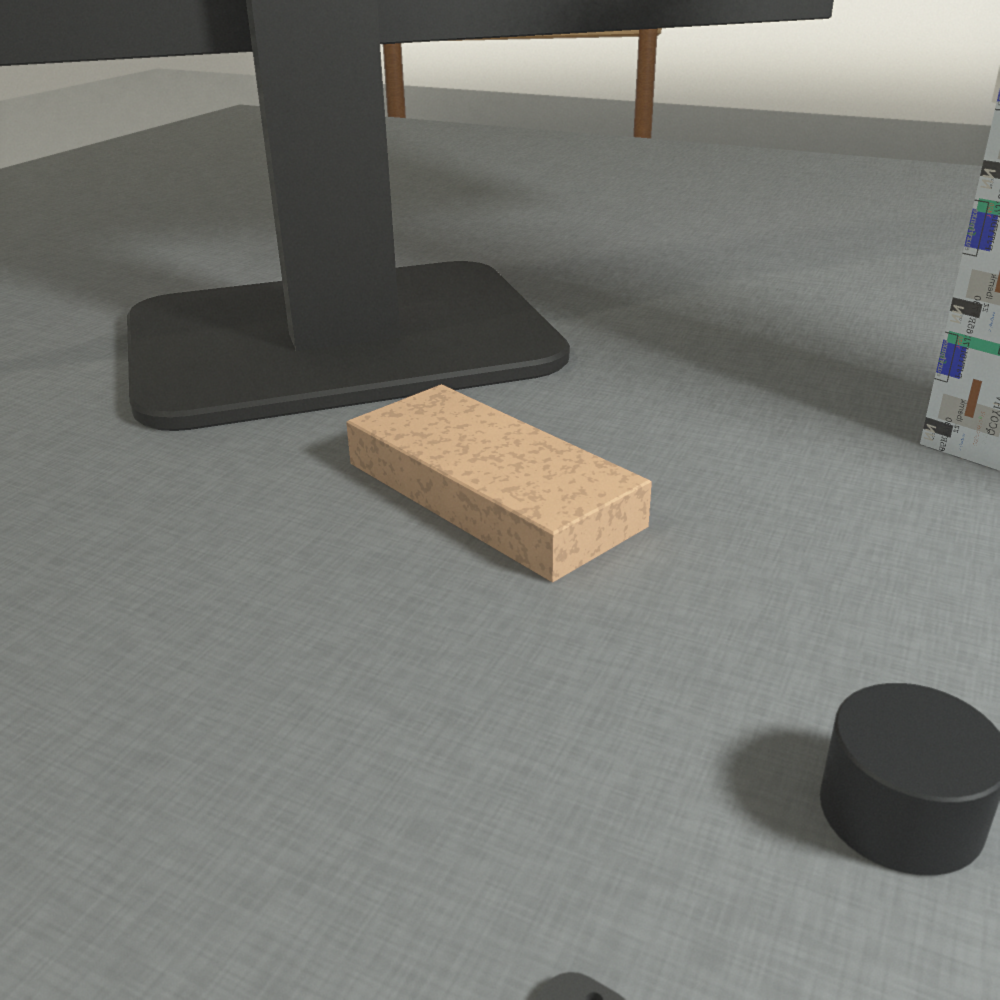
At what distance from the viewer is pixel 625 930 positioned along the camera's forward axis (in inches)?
9.48

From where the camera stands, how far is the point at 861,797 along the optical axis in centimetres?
25.0

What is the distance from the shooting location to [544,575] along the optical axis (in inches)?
14.27

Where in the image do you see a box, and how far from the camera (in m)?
(501, 479), 0.382 m

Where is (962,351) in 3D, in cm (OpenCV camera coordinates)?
(18.9, -6.1, 41.6)

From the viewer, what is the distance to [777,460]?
1.429 feet

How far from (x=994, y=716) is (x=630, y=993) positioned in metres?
0.146

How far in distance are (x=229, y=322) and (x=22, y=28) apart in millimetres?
169

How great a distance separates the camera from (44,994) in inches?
9.01

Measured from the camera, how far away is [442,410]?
0.433 m

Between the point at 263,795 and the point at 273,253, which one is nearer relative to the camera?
the point at 263,795

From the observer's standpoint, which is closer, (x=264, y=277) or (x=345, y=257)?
(x=345, y=257)

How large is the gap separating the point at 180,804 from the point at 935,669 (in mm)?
229

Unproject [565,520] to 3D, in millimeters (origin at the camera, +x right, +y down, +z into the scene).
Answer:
(23, 7, 356)

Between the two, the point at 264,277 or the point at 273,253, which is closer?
the point at 264,277

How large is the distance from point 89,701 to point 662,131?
13.713ft

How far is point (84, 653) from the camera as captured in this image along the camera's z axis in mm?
332

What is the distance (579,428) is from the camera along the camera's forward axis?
0.464 metres
